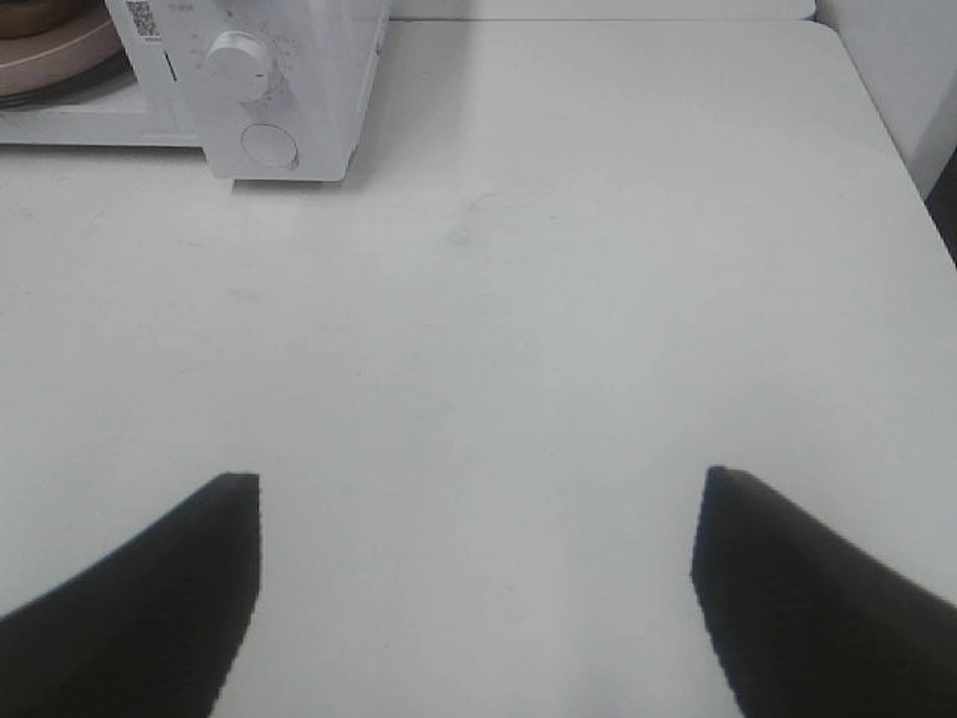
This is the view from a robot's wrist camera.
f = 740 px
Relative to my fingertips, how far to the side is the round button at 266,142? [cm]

Best guess: 13.2 cm to the left.

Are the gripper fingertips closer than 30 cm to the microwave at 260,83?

No.

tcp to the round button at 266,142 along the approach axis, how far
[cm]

Looks like 41.2 cm.

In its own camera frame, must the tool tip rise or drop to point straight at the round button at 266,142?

That's a move up.

